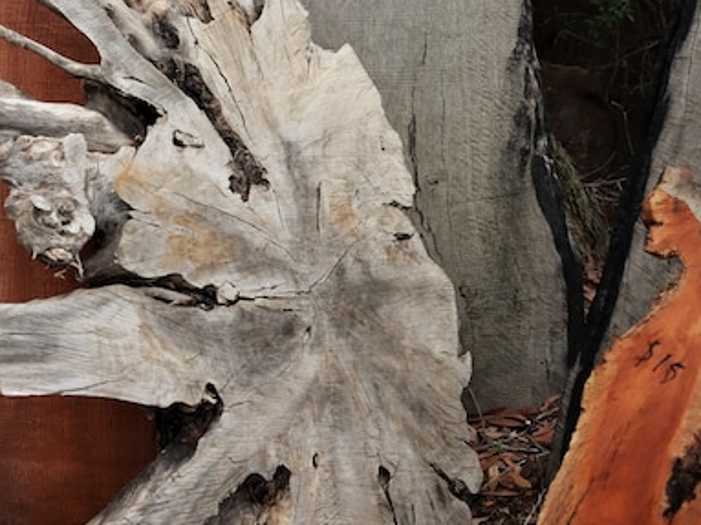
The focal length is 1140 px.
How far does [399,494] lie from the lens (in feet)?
6.68

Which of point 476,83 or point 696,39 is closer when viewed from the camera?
point 696,39

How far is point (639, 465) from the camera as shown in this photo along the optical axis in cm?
155

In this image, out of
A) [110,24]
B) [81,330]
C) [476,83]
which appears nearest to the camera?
[81,330]

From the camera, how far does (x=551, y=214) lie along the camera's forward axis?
269cm

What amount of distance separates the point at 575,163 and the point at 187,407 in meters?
3.14

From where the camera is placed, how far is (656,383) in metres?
1.62

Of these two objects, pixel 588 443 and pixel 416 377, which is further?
pixel 416 377

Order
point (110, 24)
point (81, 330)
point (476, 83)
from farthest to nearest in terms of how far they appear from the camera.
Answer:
point (476, 83) > point (110, 24) > point (81, 330)

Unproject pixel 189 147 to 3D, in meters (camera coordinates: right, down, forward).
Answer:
(-0.27, -0.19, 1.88)

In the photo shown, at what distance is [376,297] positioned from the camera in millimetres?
2051

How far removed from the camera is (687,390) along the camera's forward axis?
155 centimetres

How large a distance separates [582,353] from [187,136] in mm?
890

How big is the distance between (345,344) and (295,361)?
0.11m

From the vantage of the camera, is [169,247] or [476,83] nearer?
[169,247]

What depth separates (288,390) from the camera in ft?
6.19

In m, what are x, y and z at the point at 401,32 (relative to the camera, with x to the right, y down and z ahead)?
(0.12, -0.53, 2.60)

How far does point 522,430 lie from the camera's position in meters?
2.64

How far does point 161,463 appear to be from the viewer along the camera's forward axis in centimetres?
177

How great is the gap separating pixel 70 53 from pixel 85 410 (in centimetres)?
66

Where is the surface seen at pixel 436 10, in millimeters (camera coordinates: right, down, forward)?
(196, -578, 2605)

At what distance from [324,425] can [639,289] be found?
0.64m

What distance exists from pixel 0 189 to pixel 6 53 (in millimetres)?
250
